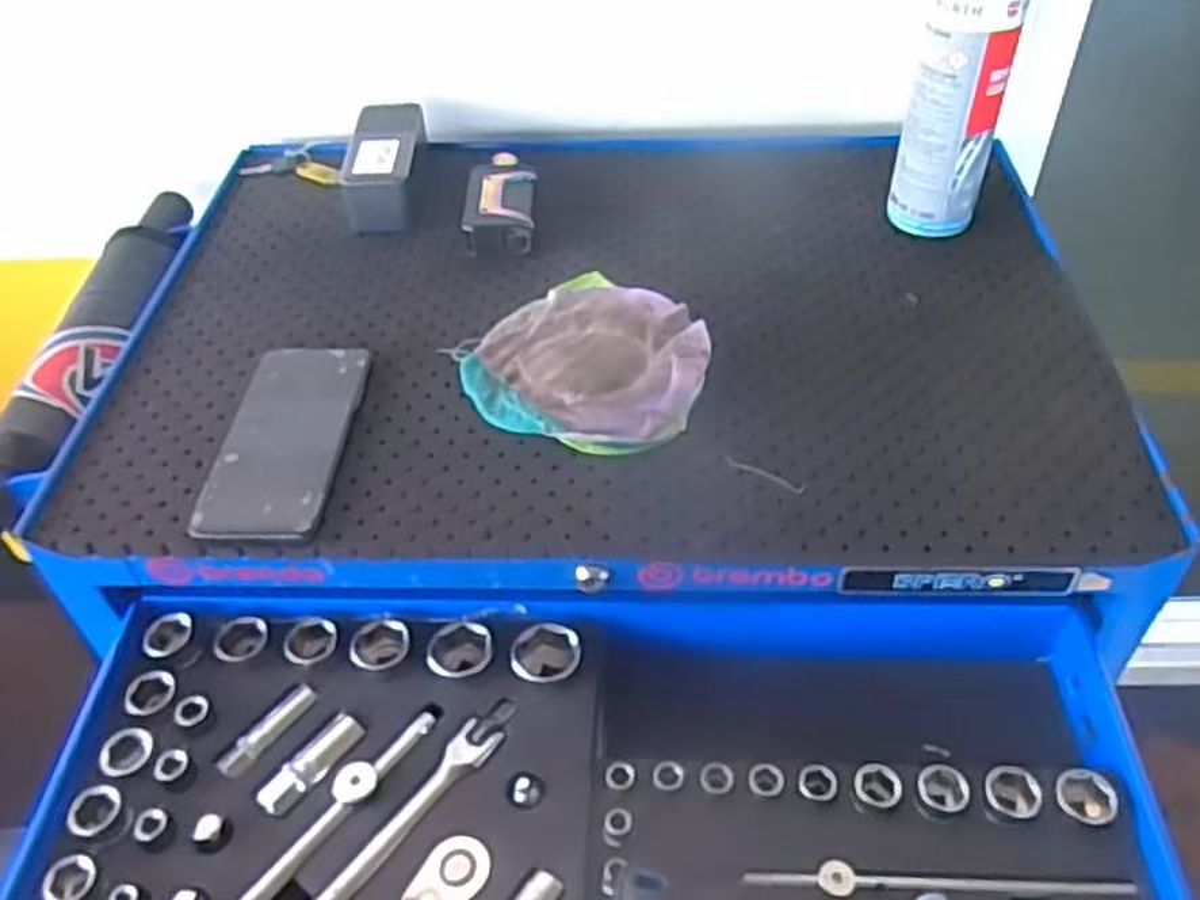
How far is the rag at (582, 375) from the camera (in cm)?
66.3
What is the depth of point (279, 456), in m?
0.618
